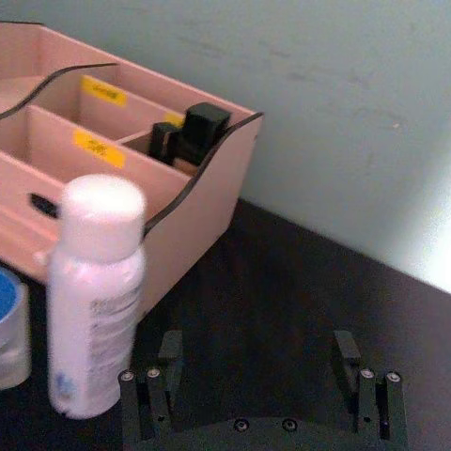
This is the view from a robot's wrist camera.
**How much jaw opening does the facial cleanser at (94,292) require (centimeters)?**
4.5 cm

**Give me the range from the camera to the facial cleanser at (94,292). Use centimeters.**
16.4 cm

